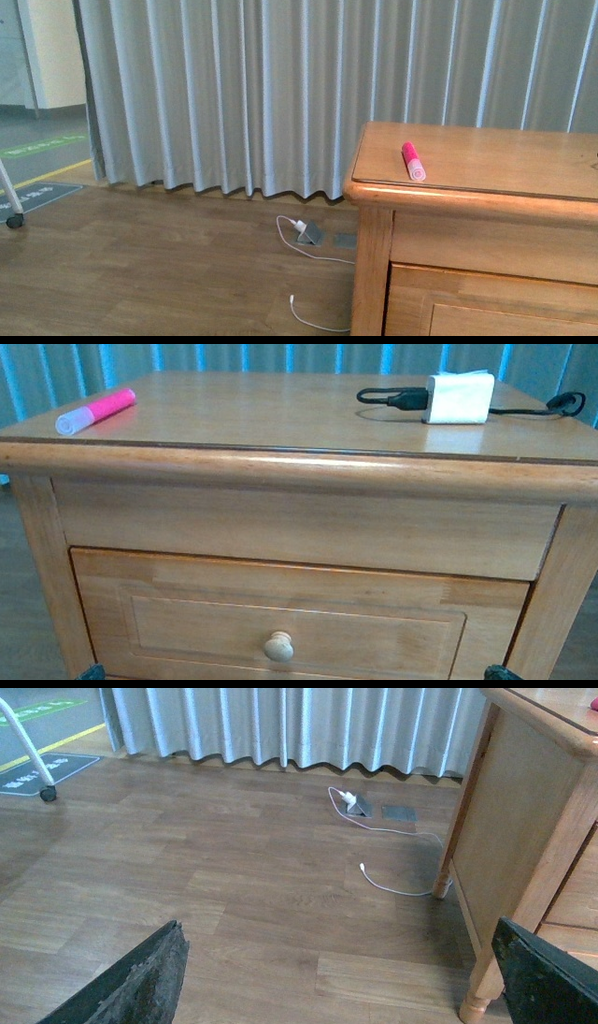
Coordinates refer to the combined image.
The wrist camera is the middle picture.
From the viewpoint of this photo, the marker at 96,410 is 14.9 in away.
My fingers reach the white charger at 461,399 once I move 6.2 in right, 0.3 in up and 12.1 in forward.
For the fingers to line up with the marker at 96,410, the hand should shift 5.4 in left.
